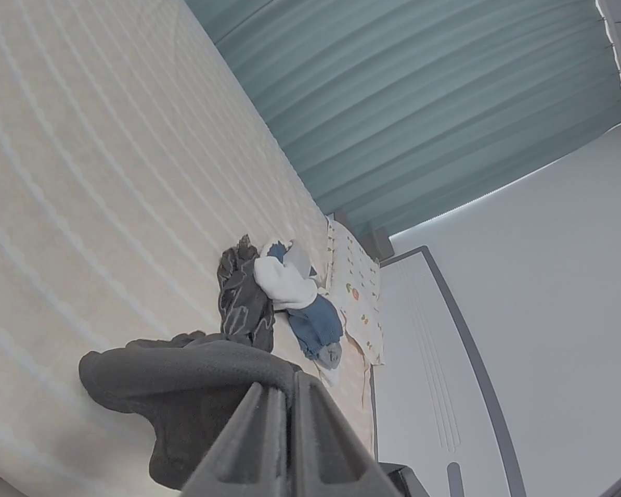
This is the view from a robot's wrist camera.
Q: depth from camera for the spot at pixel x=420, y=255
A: 59.6in
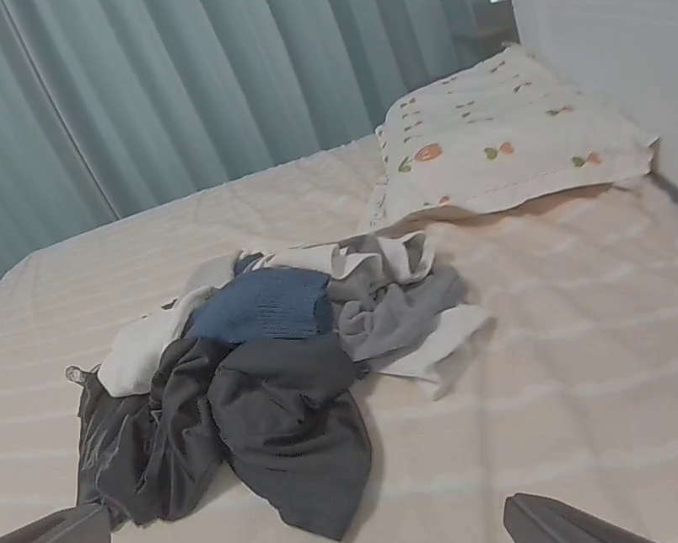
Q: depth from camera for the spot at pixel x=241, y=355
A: 16.5in
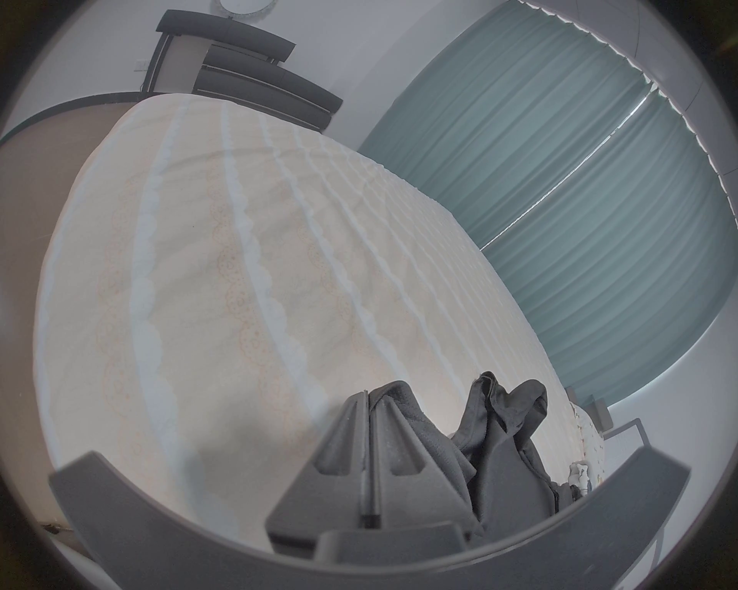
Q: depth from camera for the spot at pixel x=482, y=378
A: 8.9in
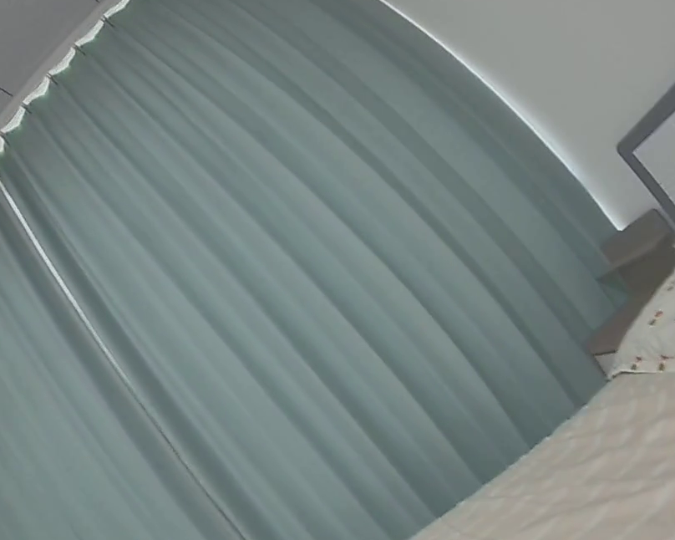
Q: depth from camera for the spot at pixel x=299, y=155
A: 62.7in
